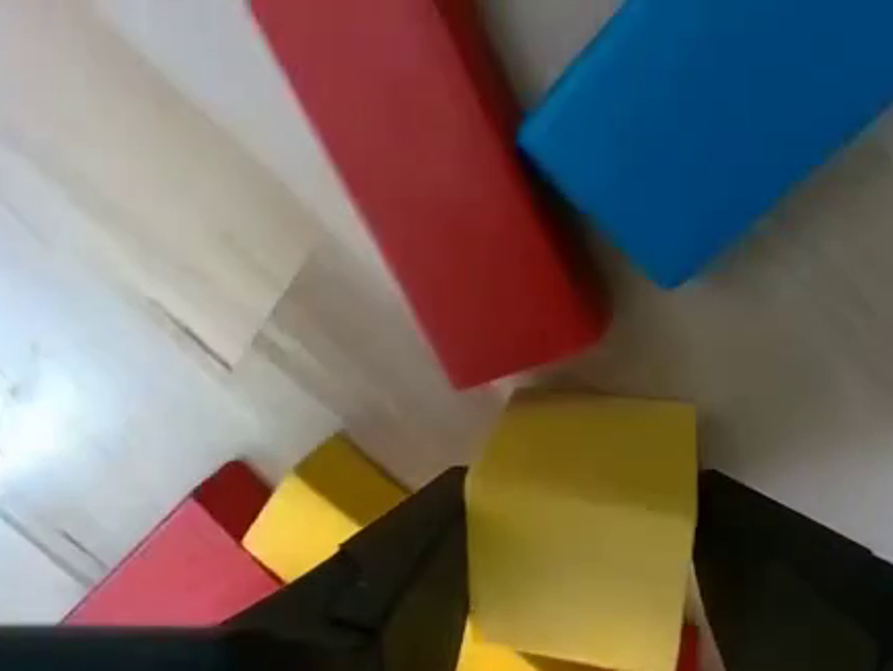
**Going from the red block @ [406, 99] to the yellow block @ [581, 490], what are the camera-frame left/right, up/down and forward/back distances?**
Right: 2.3 cm, then down: 5.1 cm, then forward: 0.0 cm.

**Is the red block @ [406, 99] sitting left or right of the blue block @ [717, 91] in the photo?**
Left.

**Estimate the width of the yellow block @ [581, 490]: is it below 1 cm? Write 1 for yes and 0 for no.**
0

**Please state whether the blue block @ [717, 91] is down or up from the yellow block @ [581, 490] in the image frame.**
Up.

